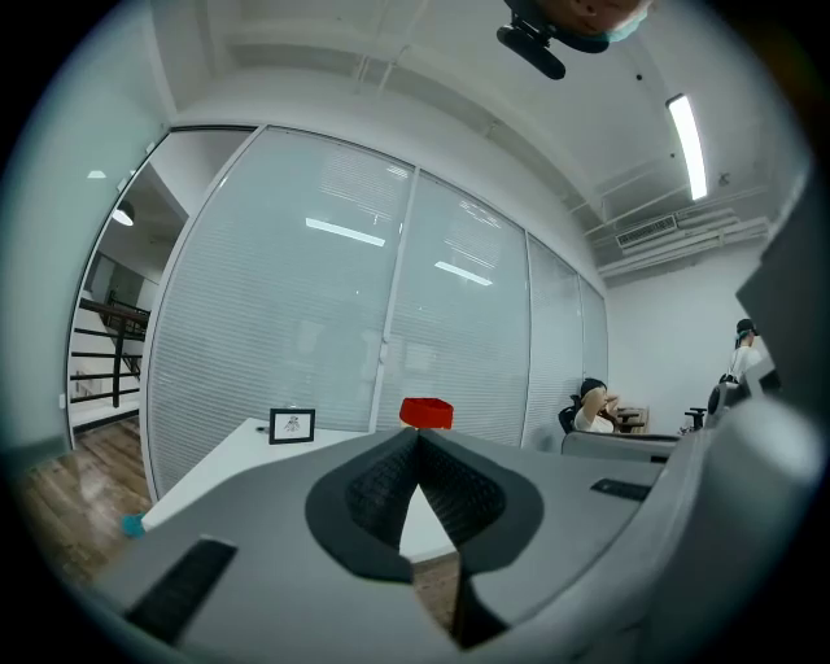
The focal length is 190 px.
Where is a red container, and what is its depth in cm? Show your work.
Location: (427, 413)
Edge pixels: (399, 412), (453, 414)
Size in the image = sqrt((453 - 399)**2 + (414 - 412)**2) = 54 px
Actual size ~ 16.7 cm
Depth = focal length * actual size / size in the image = 190 * 16.7 / 54 = 58.8 cm
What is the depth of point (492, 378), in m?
1.100
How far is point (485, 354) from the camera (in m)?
1.099
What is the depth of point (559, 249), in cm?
177.1
